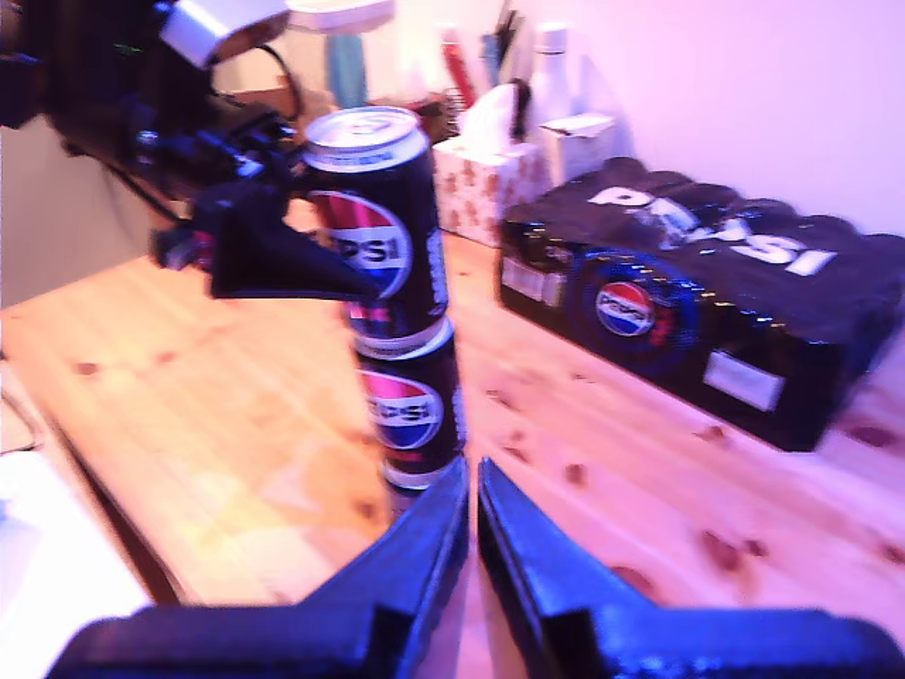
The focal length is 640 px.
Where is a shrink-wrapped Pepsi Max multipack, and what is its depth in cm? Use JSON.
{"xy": [752, 307], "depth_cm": 56.6}
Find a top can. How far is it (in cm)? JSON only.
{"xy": [372, 137], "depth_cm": 29.9}
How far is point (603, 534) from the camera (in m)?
0.523
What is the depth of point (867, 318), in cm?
55.6
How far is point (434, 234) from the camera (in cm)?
33.4
